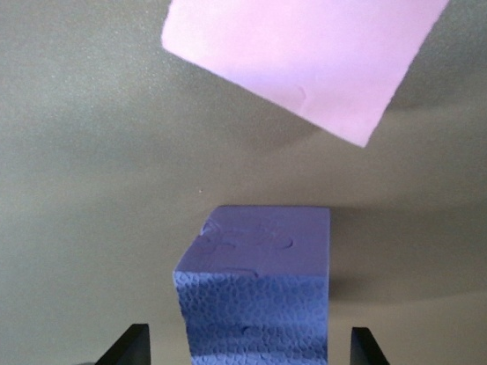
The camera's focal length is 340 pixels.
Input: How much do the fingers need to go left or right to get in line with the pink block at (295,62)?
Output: 16 millimetres right
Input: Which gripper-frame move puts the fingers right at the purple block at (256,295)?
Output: 5 millimetres right, 37 millimetres up, 38 millimetres back
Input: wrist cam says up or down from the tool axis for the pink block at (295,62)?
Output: up
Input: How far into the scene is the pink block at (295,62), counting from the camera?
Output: 86 millimetres
